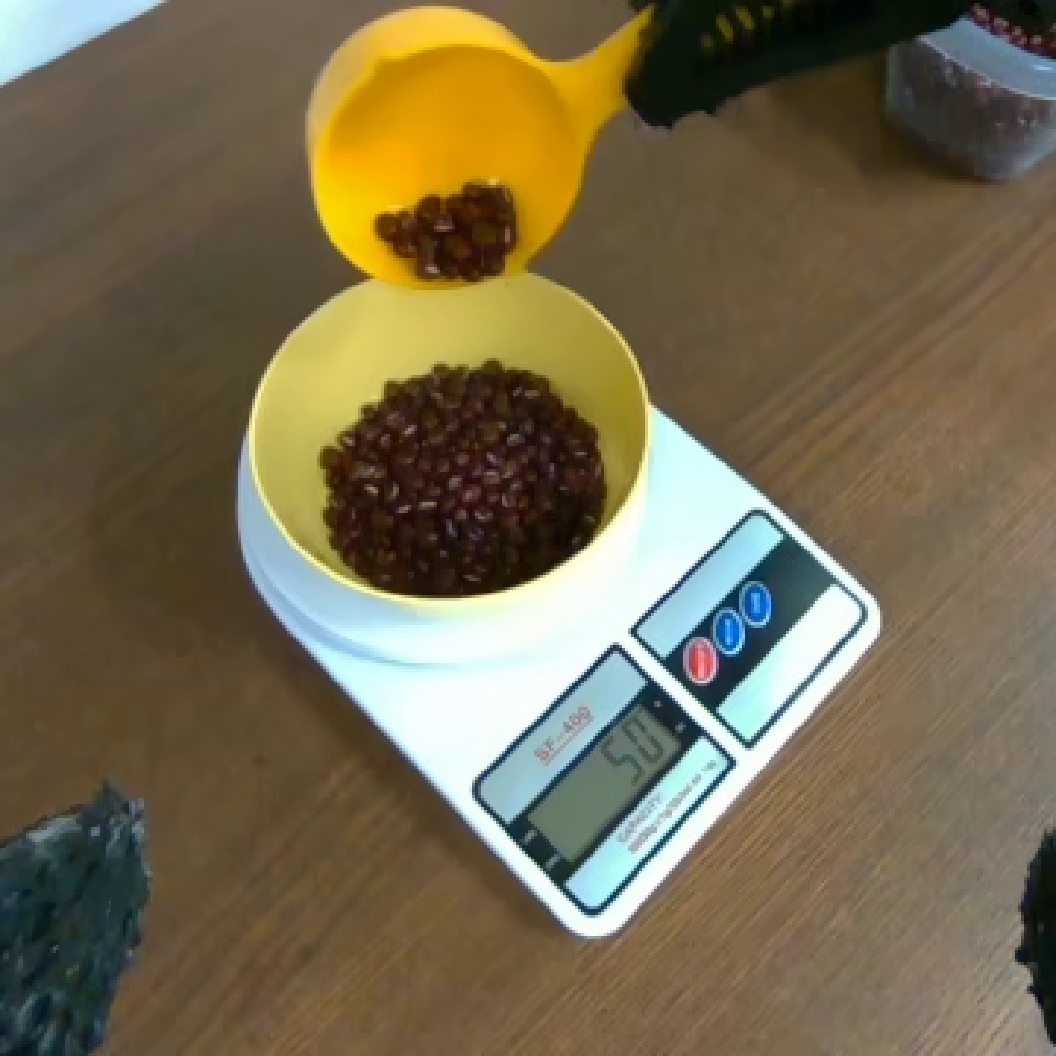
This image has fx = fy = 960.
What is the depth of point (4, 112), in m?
0.459
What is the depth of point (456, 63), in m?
0.212
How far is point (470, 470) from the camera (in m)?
0.316
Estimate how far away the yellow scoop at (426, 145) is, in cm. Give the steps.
True span: about 6.4 cm
Edges: (308, 144), (587, 148)
Span in the image = sqrt((587 - 308)^2 + (148 - 144)^2) = 279 px
Distance from the camera = focal length * true span / span in the image = 960 * 6.4 / 279 = 22.0 cm
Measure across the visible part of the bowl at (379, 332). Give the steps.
True span: about 11.8 cm
Edges: (252, 480), (648, 459)
Span in the image = sqrt((648 - 252)^2 + (480 - 459)^2) = 397 px
